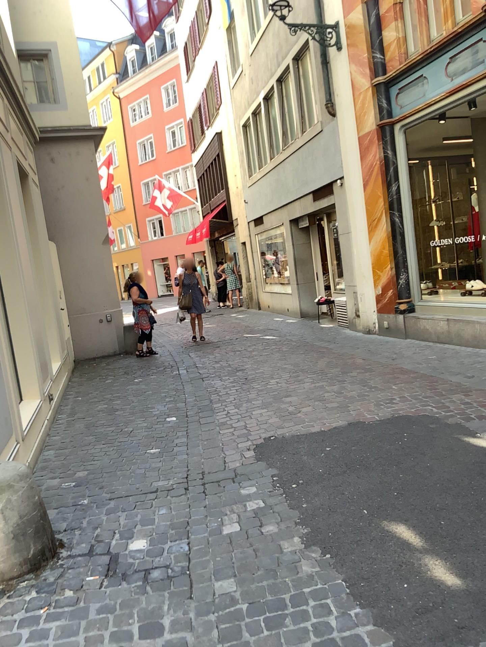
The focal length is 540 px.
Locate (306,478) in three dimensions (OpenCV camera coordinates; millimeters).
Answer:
(373, 935, 3250)

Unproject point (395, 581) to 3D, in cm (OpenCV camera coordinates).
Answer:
(60, 103, 215)

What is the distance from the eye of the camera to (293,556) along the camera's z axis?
244 centimetres

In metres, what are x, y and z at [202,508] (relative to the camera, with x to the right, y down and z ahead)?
(-0.23, 1.05, 3.06)

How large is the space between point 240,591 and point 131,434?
253 cm

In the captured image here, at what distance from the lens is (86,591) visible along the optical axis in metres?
2.36

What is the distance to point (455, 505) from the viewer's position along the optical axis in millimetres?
2668

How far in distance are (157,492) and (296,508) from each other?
3.05 ft

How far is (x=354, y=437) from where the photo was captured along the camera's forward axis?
3801mm

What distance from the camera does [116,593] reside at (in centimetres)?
233

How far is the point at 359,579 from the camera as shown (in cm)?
219

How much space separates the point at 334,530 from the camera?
2592 millimetres

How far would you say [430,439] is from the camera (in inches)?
140

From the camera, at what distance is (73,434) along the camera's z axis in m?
4.72

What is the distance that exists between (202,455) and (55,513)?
112 centimetres
